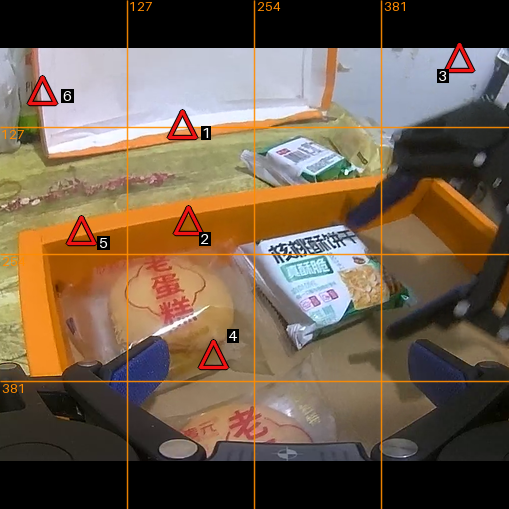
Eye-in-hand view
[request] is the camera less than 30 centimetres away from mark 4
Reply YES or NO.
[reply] YES.
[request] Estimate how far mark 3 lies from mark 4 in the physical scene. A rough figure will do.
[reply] 88 centimetres.
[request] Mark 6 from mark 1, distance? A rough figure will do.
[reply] 18 centimetres.
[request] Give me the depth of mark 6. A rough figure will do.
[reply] 32 centimetres.
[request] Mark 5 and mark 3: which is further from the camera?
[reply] Mark 3.
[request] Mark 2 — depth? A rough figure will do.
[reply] 24 centimetres.
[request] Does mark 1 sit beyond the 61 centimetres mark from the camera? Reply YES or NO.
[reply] NO.
